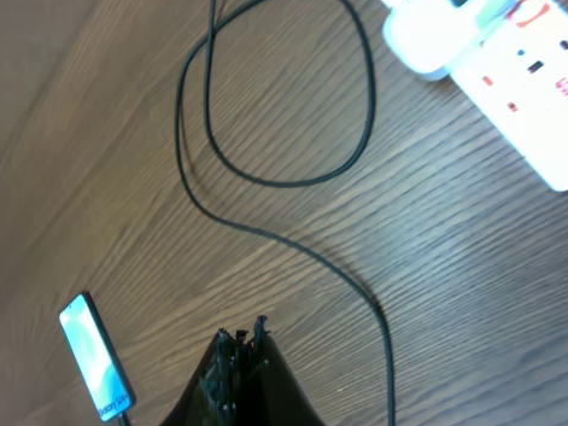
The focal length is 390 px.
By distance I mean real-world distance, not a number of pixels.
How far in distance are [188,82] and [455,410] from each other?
0.376 m

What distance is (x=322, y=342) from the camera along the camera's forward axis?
1.136 ft

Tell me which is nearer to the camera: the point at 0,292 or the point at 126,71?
the point at 126,71

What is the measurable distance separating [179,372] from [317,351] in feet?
0.577

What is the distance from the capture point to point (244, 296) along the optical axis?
15.07 inches

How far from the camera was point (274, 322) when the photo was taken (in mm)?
368

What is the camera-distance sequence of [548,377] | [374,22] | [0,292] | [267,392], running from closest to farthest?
1. [267,392]
2. [548,377]
3. [374,22]
4. [0,292]

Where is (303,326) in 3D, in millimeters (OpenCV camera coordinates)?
(17, 102, 354)

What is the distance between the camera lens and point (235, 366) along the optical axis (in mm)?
74

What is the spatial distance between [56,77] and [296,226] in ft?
1.356

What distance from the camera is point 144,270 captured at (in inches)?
17.61

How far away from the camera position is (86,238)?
49.7 cm

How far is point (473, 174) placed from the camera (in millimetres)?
286

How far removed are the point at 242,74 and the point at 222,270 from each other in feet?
0.635

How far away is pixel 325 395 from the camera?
0.348 metres

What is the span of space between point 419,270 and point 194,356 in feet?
0.831

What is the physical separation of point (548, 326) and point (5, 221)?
706mm

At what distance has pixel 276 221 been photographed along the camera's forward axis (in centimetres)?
36.1

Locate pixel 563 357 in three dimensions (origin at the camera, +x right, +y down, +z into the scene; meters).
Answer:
(0.180, 0.094, 0.267)

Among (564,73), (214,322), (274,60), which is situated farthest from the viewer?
(214,322)

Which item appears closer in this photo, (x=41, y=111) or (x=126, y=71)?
(x=126, y=71)

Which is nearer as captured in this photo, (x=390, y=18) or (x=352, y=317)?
(x=390, y=18)

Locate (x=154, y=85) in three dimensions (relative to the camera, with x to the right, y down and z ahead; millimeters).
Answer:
(-144, -143, 425)
